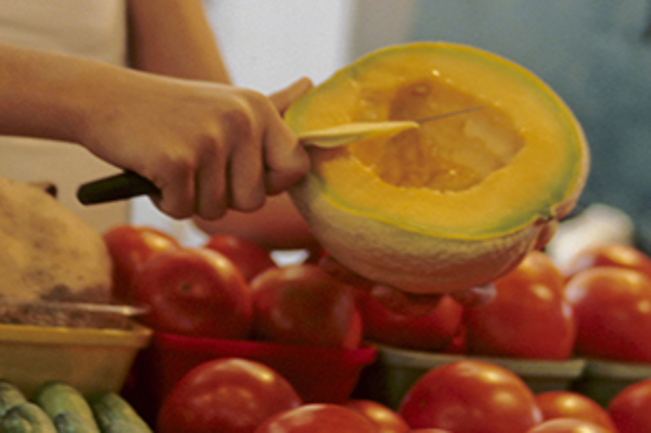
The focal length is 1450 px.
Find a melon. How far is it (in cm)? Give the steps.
Position in the image: (438, 166)
Edges: (289, 191), (589, 151)
Size in the image = sqrt((589 - 289)^2 + (191 - 151)^2) = 303 px
Actual size: about 15.9 cm
Distance from the camera = focal length * actual size / size in the image = 1450 * 15.9 / 303 = 76.1 cm
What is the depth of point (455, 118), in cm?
80.0
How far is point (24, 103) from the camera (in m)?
0.739
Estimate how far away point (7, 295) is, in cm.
74.8
